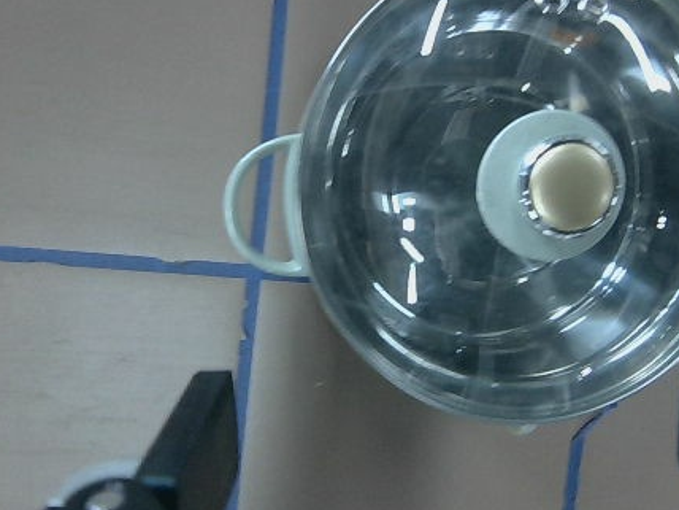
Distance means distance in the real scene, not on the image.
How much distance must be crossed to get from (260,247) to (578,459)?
278 mm

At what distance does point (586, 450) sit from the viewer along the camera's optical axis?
54.0 centimetres

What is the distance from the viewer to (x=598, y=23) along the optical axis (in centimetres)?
35.5

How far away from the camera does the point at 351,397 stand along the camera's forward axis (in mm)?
534

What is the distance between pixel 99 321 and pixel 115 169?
104 mm

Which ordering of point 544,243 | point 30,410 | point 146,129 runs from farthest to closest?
point 30,410 → point 146,129 → point 544,243

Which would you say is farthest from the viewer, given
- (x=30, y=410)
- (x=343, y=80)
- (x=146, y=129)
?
(x=30, y=410)

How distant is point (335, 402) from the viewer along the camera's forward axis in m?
0.534

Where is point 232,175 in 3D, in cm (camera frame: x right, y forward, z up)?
(-7.2, 50.6, 5.4)

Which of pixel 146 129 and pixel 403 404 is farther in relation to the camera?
pixel 403 404

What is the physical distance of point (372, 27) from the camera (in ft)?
1.222

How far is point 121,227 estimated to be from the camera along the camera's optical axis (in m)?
0.512

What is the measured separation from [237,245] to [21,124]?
0.160m

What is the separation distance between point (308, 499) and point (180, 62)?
1.039 ft

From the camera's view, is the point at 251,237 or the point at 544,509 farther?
the point at 544,509

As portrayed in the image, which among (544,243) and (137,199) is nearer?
(544,243)

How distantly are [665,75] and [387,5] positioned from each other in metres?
0.145

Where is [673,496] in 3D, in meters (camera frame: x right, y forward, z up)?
(0.249, 0.547, -0.181)

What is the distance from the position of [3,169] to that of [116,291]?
0.353 ft

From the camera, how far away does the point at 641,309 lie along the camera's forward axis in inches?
15.31

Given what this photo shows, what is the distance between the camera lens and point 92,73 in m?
0.495

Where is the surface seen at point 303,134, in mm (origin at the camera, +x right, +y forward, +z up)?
(-19, 393, 64)

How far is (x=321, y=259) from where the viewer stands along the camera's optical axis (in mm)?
398
